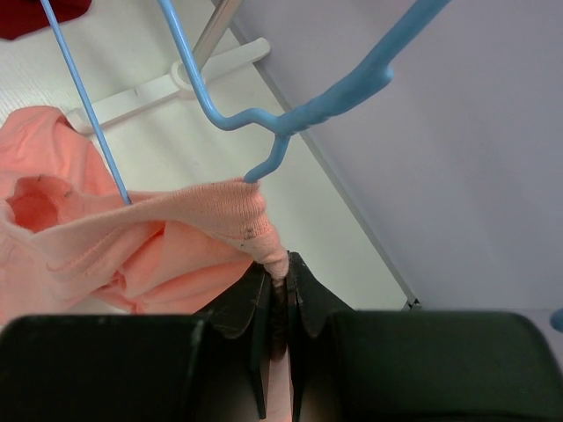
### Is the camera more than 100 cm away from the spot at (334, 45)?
No.

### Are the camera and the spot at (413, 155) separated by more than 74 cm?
No.

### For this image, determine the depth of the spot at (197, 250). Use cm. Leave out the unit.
14.7

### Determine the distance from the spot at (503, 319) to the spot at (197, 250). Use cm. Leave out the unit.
12.7

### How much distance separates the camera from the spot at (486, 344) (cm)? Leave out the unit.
3.1

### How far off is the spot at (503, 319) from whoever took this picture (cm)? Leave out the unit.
3.3

